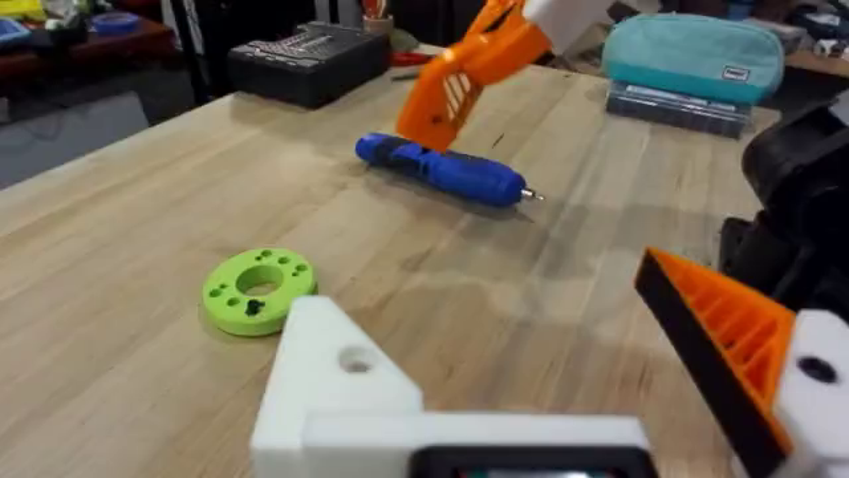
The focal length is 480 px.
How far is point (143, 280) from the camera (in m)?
0.417
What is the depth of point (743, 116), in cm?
66.2
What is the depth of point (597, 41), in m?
1.477
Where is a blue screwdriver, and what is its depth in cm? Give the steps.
Location: (438, 166)
Edges: (354, 149), (532, 193)
Size in pixels = sqrt((532 - 354)^2 + (193 - 149)^2) = 183 px
True size ≈ 21.5 cm
Distance from the camera = focal length * true size / size in pixels = 480 * 21.5 / 183 = 56.4 cm
